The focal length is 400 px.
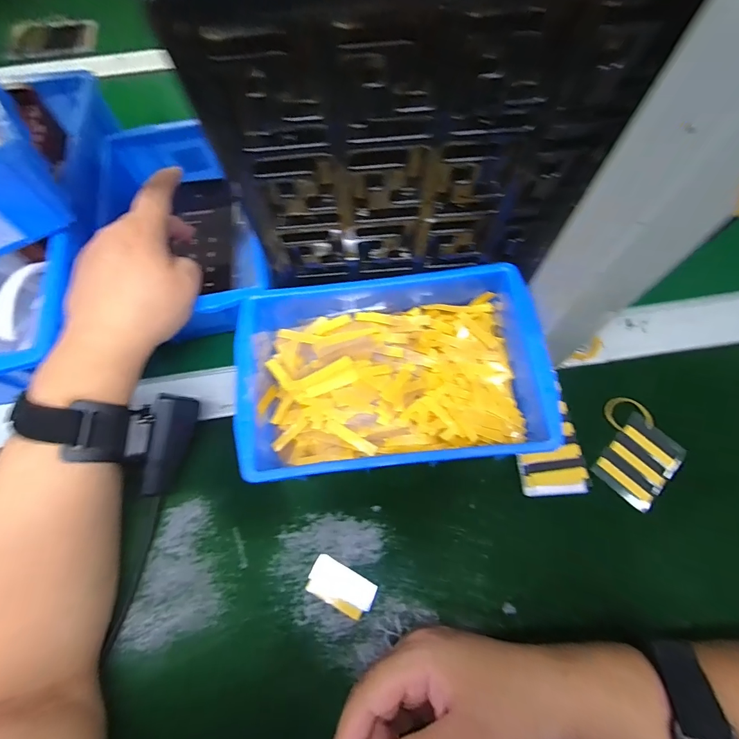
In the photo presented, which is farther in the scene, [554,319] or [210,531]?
[210,531]

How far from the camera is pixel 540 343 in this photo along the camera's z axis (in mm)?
260

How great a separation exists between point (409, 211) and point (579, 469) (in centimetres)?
21.6

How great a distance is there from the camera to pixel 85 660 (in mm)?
235

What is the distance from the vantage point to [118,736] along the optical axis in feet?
0.781

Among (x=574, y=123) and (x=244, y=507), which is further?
(x=244, y=507)

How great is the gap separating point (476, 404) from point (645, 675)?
16.3 centimetres

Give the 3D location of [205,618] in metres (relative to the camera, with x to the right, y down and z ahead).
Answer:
(-0.110, 0.167, 0.267)

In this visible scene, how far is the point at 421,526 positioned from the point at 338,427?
0.092 metres

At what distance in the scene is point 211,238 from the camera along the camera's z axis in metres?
0.371

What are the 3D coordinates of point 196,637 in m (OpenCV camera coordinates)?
(-0.115, 0.178, 0.264)

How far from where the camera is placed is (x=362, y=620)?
0.862 feet

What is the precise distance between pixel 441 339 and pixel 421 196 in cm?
11.6

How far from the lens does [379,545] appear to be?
28.0 centimetres

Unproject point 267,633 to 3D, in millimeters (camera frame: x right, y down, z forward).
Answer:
(-67, 174, 263)

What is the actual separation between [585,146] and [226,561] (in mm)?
331

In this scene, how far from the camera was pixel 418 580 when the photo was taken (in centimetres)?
27.0

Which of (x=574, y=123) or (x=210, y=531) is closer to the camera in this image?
(x=574, y=123)

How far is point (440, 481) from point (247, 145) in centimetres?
23.8

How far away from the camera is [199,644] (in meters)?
0.263

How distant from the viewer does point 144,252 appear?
0.820ft
